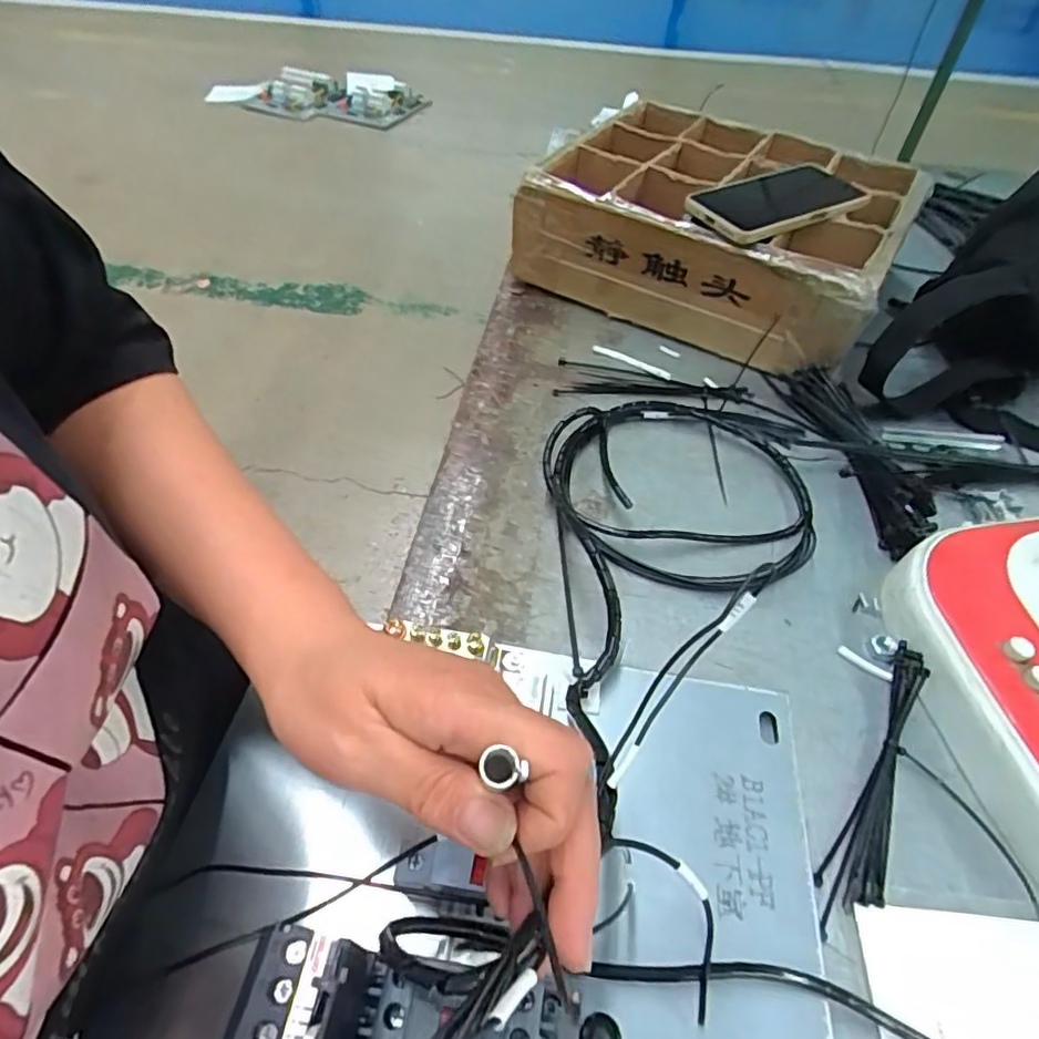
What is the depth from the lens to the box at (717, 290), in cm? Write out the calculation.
Opposite edges: (520, 184), (885, 280)
Physical span parallel to the image plane ~ 39.4 cm
Apparent span = sqrt((885 - 520)**2 + (280 - 184)**2) = 377 px
Focal length ~ 620 px
Distance from the camera = focal length * physical span / apparent span = 620 * 39.4 / 377 = 64.8 cm
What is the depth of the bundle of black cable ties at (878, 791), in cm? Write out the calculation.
Opposite edges: (899, 642), (850, 909)
Physical span parallel to the image plane ~ 14.8 cm
Apparent span = sqrt((899 - 850)**2 + (909 - 642)**2) = 271 px
Distance from the camera = focal length * physical span / apparent span = 620 * 14.8 / 271 = 33.9 cm
